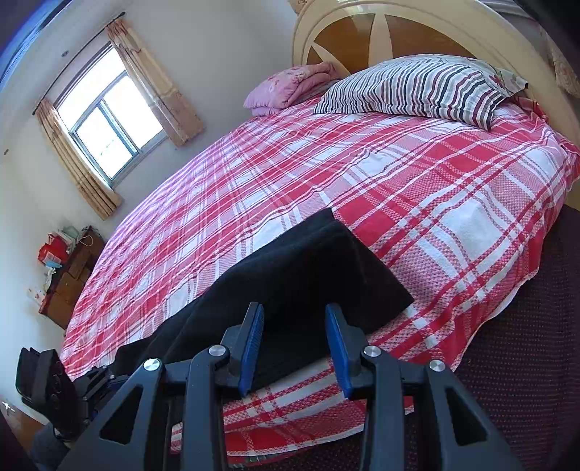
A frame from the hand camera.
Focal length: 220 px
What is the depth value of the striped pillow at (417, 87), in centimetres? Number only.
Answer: 30
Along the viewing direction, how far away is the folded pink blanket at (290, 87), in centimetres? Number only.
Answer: 89
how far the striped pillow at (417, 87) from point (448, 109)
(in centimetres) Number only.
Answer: 11
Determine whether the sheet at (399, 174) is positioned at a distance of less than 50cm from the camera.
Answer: yes
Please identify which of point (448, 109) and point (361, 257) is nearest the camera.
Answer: point (361, 257)
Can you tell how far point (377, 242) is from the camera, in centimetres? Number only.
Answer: 17
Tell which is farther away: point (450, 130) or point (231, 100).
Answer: point (231, 100)
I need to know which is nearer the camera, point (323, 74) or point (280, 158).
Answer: point (280, 158)
